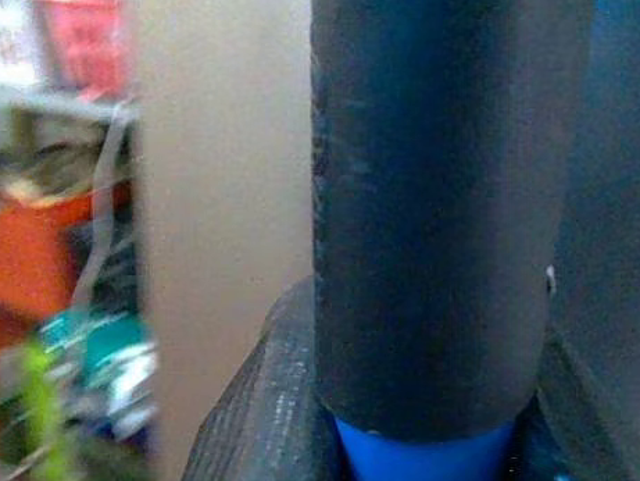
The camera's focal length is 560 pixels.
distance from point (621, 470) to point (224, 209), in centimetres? 36.9
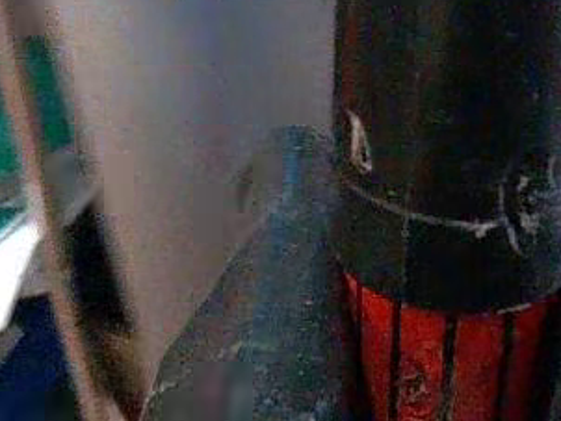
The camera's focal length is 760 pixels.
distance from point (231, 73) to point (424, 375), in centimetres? 28.3
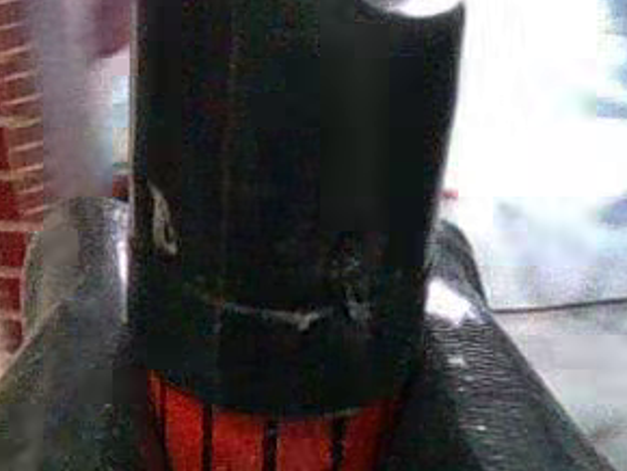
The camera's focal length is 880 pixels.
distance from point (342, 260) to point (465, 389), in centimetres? 1.5
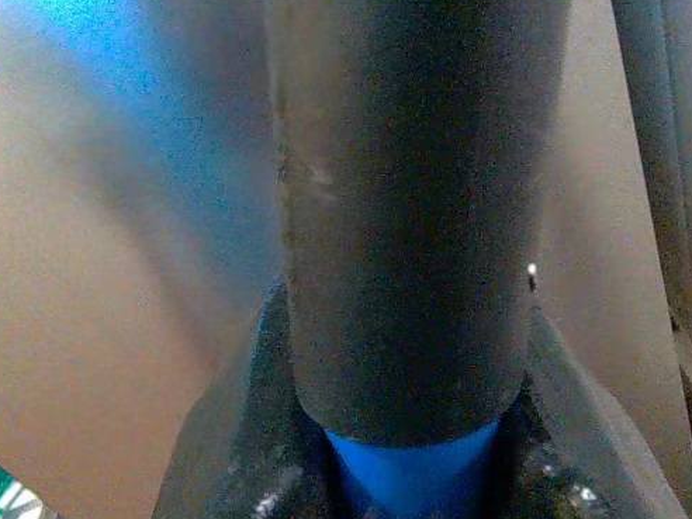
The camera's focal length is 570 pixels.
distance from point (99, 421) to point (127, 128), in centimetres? 23.3
